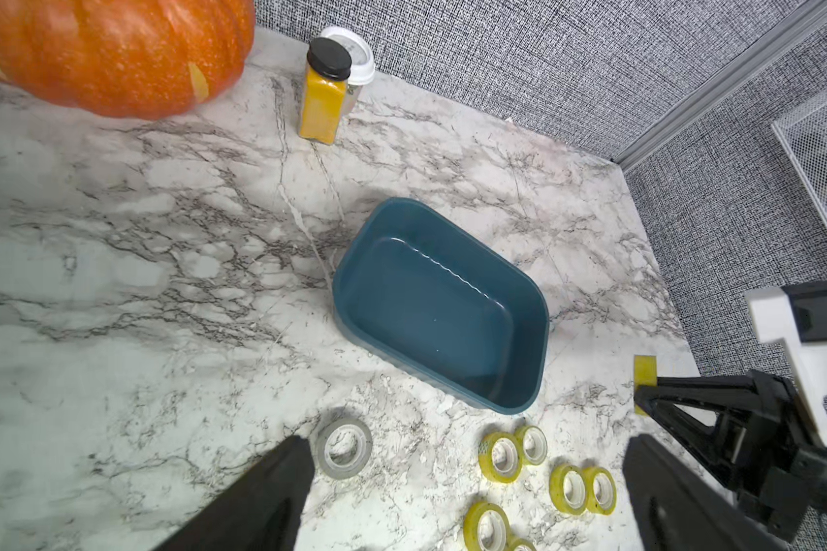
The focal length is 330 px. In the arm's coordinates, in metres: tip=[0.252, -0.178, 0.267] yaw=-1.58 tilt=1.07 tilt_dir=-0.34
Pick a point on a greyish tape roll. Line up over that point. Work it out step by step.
Greyish tape roll: at (344, 446)
Spot straight below the gripper: (310, 456)
Offset right in the image: about 0.028 m
Offset up in the image: about 0.007 m
Image right, in the arm's axes = (cos(yaw), sin(yaw)) = (cos(-1.58), sin(-1.58)) = (-0.009, -1.000)
Image up, in the arm's axes = (-sin(yaw), cos(yaw)) = (1.000, -0.009)
Move = offset right * image right + offset up * image up = 0.028 * (-0.009, -1.000) + 0.007 * (1.000, -0.009) = (0.007, -0.028) m
Target = tip + move = (0.252, -0.178) + (0.007, -0.028) = (0.259, -0.206) m
Distance to move = sqrt(0.007^2 + (-0.028)^2) = 0.029 m
Lined up before the move (within 0.02 m)? 0.029 >= 0.02, so no
